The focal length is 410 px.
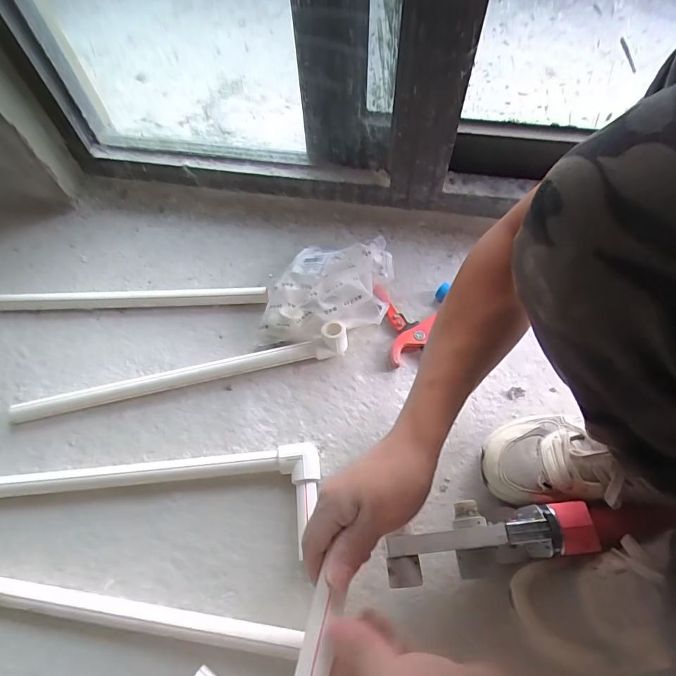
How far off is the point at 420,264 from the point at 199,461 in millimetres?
478

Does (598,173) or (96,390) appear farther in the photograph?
(96,390)

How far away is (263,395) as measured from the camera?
1.949 feet

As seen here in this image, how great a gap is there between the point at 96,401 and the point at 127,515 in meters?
0.169

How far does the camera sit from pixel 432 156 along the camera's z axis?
2.064 feet

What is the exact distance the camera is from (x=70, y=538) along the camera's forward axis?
1.682 ft

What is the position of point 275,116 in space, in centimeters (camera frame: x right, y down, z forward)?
(-16.2, -57.6, 106.4)

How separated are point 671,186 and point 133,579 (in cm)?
60.3

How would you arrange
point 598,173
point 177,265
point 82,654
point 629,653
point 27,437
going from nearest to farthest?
point 598,173
point 629,653
point 82,654
point 27,437
point 177,265

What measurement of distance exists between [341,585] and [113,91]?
55.17 inches

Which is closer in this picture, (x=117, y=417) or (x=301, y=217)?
(x=117, y=417)

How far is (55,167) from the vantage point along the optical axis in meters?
0.737

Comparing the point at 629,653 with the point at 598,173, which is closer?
the point at 598,173

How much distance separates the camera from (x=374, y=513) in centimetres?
30.6

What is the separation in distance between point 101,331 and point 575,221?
0.693 m

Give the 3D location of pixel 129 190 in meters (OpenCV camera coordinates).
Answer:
(-0.408, -0.289, 0.802)

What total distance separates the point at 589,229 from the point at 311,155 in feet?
2.007

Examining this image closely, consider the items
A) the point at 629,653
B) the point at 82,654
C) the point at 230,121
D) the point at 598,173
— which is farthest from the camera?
the point at 230,121

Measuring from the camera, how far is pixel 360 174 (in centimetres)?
70.4

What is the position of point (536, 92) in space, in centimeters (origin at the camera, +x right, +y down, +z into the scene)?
(28.7, -35.5, 59.2)

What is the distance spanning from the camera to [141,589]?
48.0 centimetres

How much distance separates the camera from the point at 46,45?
636mm

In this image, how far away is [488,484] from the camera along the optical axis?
515mm
